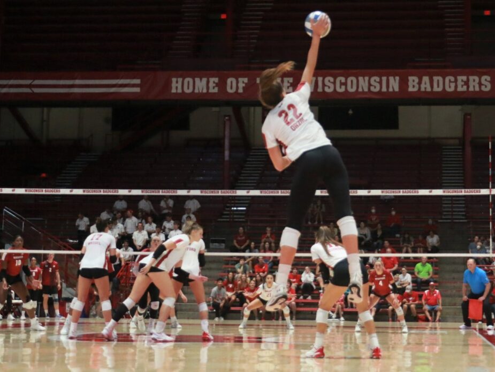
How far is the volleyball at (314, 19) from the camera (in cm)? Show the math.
Edge pixels: (304, 24), (331, 24)
Physical span ≈ 23.3 cm
Apparent span = 331 - 304 = 27 px
Focal length ≈ 720 px
Distance = focal length × physical span / apparent span = 720 × 23.3 / 27 = 621.3 cm
